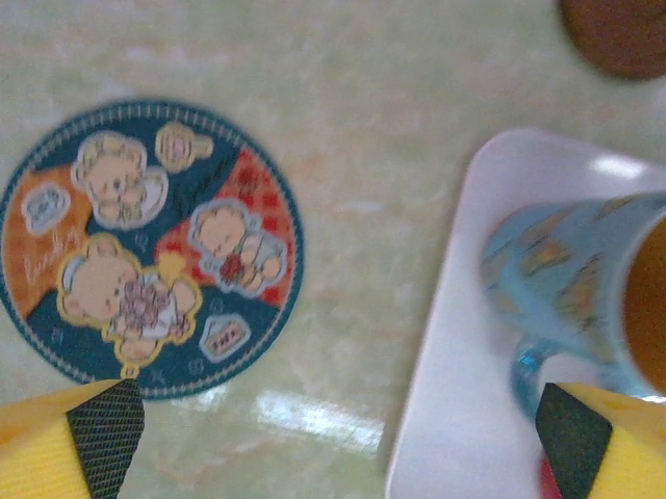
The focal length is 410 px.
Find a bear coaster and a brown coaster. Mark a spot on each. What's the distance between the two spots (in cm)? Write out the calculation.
Bear coaster: pixel (153, 234), depth ≈ 24.7 cm
Brown coaster: pixel (618, 35), depth ≈ 25.6 cm
Gap in the image plane ≈ 31.5 cm
Depth gap = 25.6 − 24.7 = 0.9 cm
Straight-line distance = √(gap in the image plane² + depth gap²) = √(31.5² + 0.9²) = 31.5 cm
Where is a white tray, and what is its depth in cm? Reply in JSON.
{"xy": [465, 444], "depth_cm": 27.0}
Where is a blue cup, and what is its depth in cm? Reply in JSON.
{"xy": [556, 265], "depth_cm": 18.6}
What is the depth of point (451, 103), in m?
0.258
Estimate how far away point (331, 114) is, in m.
0.252
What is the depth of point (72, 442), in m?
0.075
